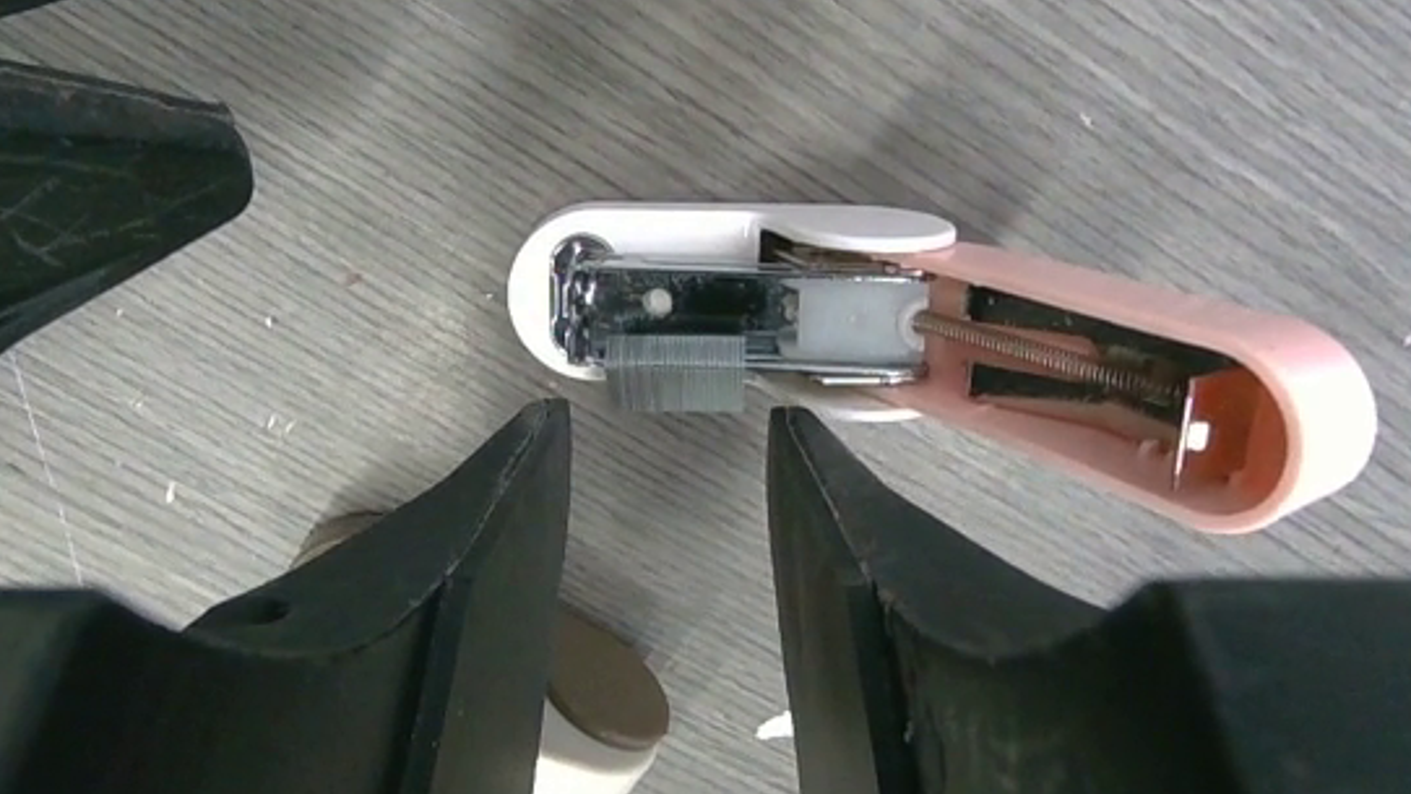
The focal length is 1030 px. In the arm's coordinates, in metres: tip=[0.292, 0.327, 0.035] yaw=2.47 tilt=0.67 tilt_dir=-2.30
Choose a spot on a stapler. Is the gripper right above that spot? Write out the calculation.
Stapler: pixel (1224, 412)
Spot straight below the gripper: (664, 415)
Offset right in the picture ≈ 0.058 m
Offset up in the picture ≈ 0.015 m
Picture right, in the arm's axes = (cos(yaw), sin(yaw)) = (cos(2.47), sin(2.47)) = (-0.783, 0.622)
Picture up, in the arm's axes = (-sin(yaw), cos(yaw)) = (-0.622, -0.783)
Move = offset right · picture right + offset up · picture up = 0.058 · (-0.783, 0.622) + 0.015 · (-0.622, -0.783) = (-0.055, 0.024) m
Goal = tip + move = (0.292, 0.327) + (-0.055, 0.024) = (0.237, 0.351) m
Distance to move = √((-0.055)² + 0.024²) = 0.060 m
Lined up (within 0.02 m)? 0.060 ≥ 0.02, so no
